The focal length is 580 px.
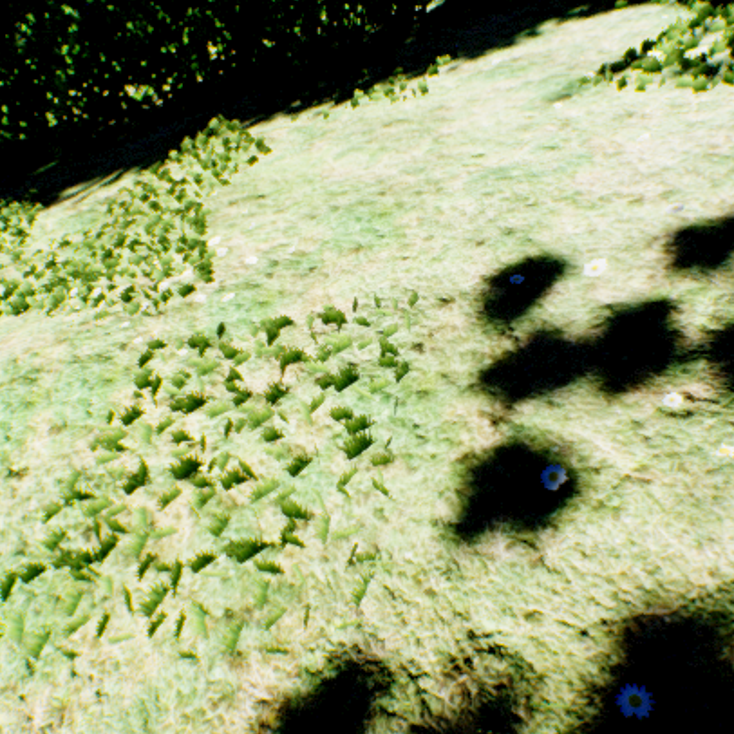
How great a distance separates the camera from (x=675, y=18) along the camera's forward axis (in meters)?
4.31

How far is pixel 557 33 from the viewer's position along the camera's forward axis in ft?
16.3

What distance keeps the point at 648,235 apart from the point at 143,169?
16.7 ft

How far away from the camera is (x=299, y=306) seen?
3.03 metres

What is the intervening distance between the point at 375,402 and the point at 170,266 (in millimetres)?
2011

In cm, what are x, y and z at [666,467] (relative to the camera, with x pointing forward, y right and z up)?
(169, 88, -29)

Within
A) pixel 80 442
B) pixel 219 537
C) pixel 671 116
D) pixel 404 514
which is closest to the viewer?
pixel 404 514

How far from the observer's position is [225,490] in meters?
2.30

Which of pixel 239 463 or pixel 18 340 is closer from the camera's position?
pixel 239 463

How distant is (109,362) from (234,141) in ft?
9.02

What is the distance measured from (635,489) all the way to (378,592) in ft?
2.67

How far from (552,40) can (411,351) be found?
155 inches

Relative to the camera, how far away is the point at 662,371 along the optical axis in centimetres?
194

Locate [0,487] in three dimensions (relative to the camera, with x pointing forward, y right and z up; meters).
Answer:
(2.77, -1.69, -0.55)

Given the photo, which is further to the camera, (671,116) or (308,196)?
(308,196)

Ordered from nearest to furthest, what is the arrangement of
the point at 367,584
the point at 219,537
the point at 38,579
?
the point at 367,584, the point at 219,537, the point at 38,579

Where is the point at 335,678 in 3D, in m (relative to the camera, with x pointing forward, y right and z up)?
(1.65, -0.09, -0.86)

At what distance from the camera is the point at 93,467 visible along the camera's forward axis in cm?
265

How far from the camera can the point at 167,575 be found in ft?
6.92

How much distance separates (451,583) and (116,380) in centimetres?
215

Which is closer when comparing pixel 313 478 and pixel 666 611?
pixel 666 611

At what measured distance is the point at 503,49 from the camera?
16.7ft

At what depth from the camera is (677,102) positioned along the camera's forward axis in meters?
3.26
